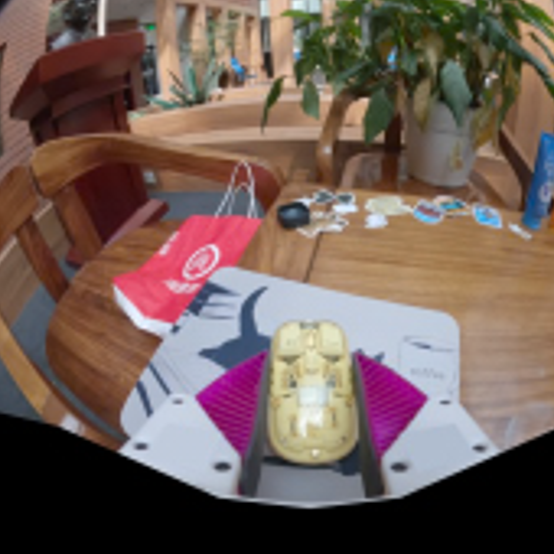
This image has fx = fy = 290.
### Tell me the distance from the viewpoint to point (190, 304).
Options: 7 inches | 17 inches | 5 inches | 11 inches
11 inches

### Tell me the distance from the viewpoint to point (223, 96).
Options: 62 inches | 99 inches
99 inches

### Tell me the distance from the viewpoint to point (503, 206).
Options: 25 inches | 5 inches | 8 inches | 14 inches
25 inches

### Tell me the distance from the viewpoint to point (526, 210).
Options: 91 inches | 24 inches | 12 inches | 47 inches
12 inches

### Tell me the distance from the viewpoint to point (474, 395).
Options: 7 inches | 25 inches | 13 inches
7 inches

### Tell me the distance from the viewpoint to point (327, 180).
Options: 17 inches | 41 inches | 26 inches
26 inches

